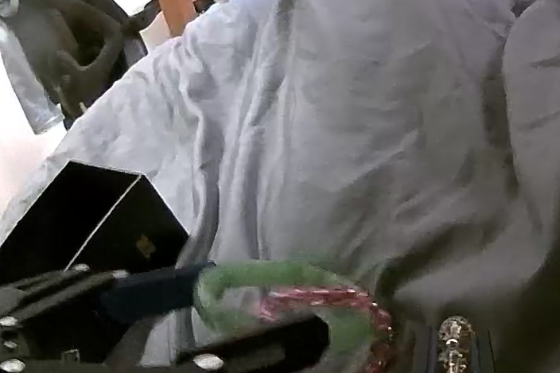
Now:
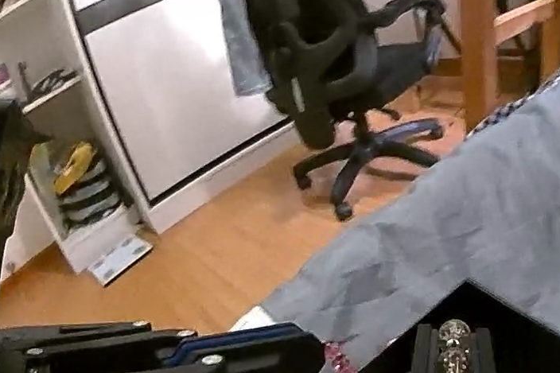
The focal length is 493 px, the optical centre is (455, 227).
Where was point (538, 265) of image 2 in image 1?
[159, 143]
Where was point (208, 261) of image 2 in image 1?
hidden
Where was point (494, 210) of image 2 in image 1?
[130, 116]
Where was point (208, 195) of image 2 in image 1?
hidden
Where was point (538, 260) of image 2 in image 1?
[158, 139]
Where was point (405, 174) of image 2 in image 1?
hidden
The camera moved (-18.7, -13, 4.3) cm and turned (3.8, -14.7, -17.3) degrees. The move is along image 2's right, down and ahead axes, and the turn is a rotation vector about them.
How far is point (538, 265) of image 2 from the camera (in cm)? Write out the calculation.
Match in image 1: (159, 143)
Lens distortion: too large to triangulate
Depth ≈ 37.0 cm
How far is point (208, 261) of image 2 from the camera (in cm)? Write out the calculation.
Match in image 1: hidden, so can't triangulate
Depth ≈ 154.2 cm
